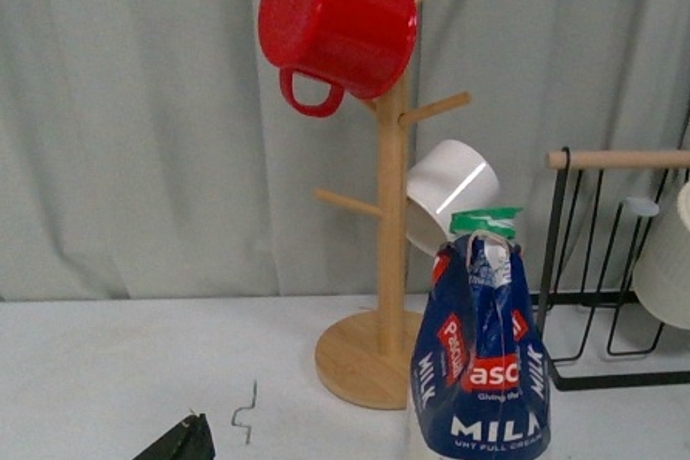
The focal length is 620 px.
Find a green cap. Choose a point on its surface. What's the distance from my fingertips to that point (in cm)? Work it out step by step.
Where the fingertips would meet: at (453, 421), depth ~ 10.2 cm
Green cap: at (495, 220), depth ~ 27.9 cm
Forward = object depth - fingertip depth = 27.9 - 10.2 = 17.7 cm
Right of the fingertips ~ 3.5 cm
Down from the fingertips ~ -5.3 cm
Distance = sqrt(forward**2 + right**2 + down**2) = sqrt(17.7**2 + 3.5**2 + (-5.3)**2) = 18.8 cm
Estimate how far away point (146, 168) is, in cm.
50.2
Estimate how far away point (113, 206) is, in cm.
52.2
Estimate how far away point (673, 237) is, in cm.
43.1
